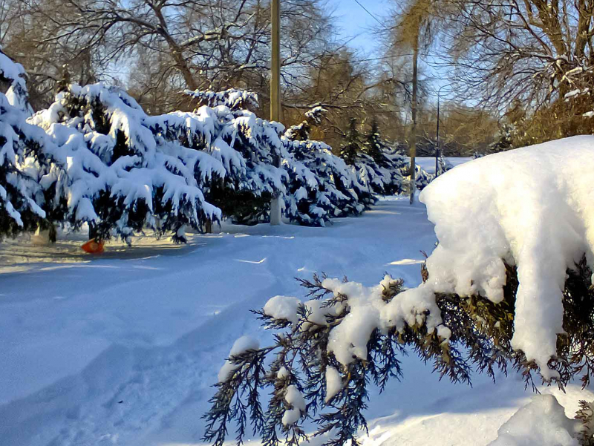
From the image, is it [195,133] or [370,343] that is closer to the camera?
[370,343]

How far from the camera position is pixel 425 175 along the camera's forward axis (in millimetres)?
29646

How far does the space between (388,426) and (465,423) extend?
1.57 feet

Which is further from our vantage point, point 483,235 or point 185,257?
point 185,257

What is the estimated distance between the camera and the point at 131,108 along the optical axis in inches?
312

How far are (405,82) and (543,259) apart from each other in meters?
22.4

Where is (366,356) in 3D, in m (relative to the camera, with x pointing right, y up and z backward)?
(0.23, -0.44, -1.70)

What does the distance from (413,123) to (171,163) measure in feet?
45.7

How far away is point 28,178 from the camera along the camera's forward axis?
247 inches

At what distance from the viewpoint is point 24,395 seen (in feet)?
11.7

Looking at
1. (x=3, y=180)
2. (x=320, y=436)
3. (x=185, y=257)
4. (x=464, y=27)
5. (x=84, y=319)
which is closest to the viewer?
(x=320, y=436)

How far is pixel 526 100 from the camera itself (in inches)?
340

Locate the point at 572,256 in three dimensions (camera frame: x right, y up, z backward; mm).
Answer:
(743, -90, -1414)

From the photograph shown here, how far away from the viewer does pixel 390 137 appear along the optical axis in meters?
31.4

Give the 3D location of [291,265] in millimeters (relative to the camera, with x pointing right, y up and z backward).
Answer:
(-81, -619, -7651)

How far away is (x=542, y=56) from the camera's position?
7.78m

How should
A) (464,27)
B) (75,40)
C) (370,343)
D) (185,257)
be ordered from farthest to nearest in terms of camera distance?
(75,40) > (464,27) > (185,257) > (370,343)

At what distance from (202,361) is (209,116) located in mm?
6159

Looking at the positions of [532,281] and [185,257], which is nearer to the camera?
[532,281]

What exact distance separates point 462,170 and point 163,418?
9.55 feet

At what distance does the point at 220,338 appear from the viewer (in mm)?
5161

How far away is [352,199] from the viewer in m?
16.7

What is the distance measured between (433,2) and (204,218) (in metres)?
6.04
